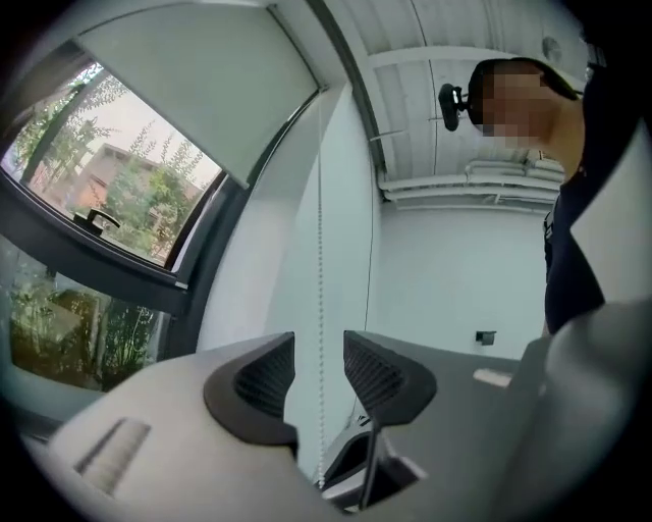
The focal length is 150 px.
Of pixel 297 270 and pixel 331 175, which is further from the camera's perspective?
pixel 331 175

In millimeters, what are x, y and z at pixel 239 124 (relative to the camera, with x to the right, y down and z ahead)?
(-275, -450, 385)

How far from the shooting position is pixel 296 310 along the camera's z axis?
0.962 ft

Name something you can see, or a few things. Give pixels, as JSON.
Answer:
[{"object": "pale roller blind", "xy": [205, 92]}, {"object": "bead chain", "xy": [319, 204]}]

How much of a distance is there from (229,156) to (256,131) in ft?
0.60

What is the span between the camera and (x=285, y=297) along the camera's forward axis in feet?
0.87

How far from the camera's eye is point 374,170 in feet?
4.91

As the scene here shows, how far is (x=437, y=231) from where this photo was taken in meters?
1.54

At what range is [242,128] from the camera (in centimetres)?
39.8

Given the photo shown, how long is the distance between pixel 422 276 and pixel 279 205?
1.64m

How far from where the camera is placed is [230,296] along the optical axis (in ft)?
0.95

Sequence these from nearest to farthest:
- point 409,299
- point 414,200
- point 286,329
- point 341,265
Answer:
point 286,329, point 341,265, point 409,299, point 414,200

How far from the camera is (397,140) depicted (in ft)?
4.17

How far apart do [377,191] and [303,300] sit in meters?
1.58

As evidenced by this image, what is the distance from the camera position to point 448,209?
1.56m

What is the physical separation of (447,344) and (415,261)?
0.91 meters

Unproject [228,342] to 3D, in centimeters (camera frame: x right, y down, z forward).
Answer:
(-17.6, 16.0, 24.5)

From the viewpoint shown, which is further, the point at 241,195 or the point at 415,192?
the point at 415,192
